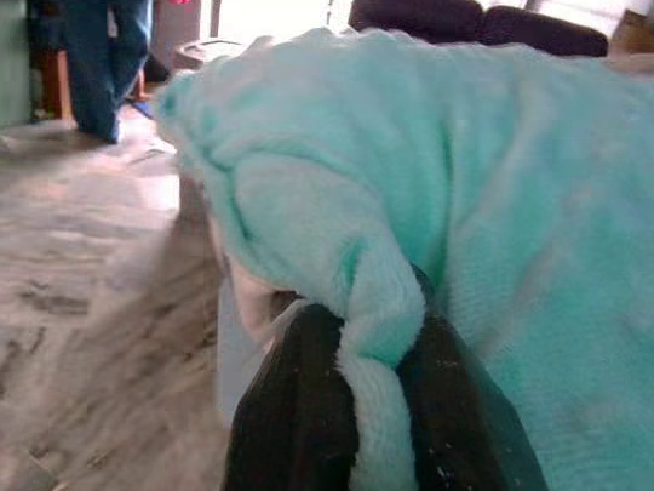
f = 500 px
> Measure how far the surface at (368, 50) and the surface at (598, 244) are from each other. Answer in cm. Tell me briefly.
The estimated distance from the surface at (598, 244) to the surface at (368, 50) is 8 centimetres.
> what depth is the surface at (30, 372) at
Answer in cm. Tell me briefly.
In this image, the depth of the surface at (30, 372) is roughly 104 centimetres.
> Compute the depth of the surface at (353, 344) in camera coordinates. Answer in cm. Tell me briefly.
From where the picture was taken, the surface at (353, 344) is about 6 centimetres away.
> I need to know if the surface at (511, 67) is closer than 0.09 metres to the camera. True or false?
false
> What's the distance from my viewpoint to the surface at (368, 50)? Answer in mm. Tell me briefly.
Along the camera's viewing axis, the surface at (368, 50) is 135 millimetres out.
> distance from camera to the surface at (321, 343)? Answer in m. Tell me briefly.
The estimated depth of the surface at (321, 343) from the camera is 0.07 metres.
